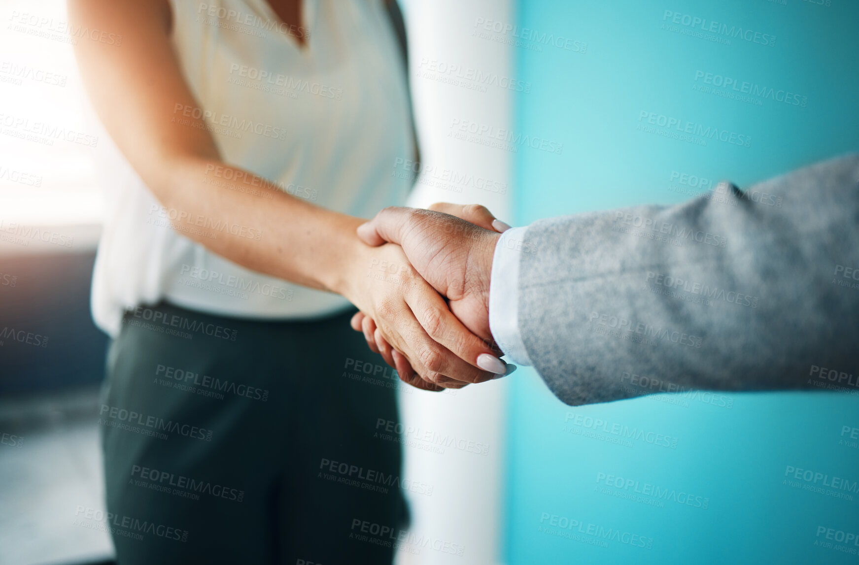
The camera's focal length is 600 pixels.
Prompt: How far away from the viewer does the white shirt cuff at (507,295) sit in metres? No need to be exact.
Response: 0.39

